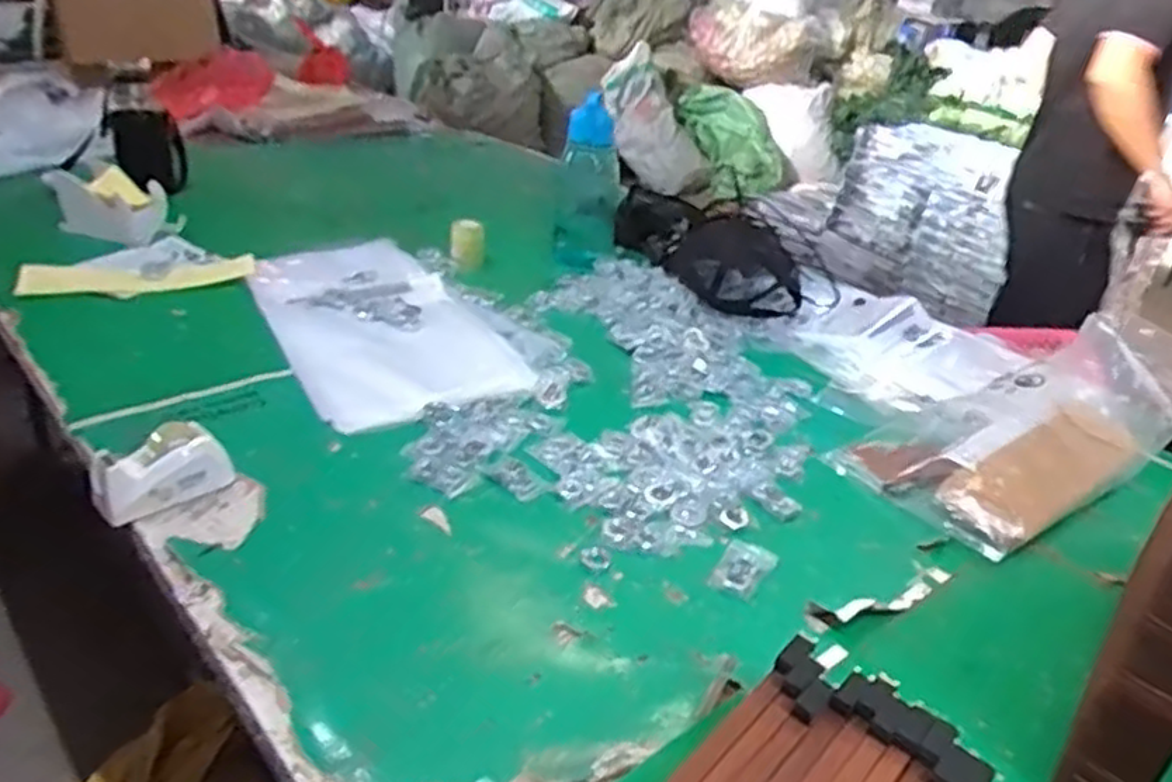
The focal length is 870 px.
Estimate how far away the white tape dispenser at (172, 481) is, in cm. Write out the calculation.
Edge pixels: (92, 499), (225, 449)
Actual span ≈ 13.5 cm
Span in pixels = √((225 − 92)² + (499 − 449)²) = 142 px
Distance = focal length × actual span ÷ span in pixels = 870 × 13.5 ÷ 142 = 82.7 cm
